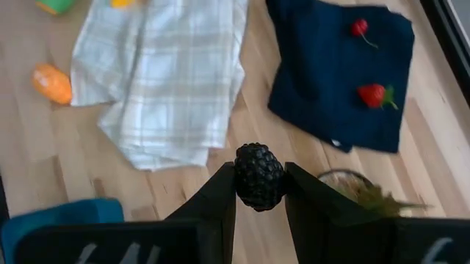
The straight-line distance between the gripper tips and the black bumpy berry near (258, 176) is 16 millimeters.
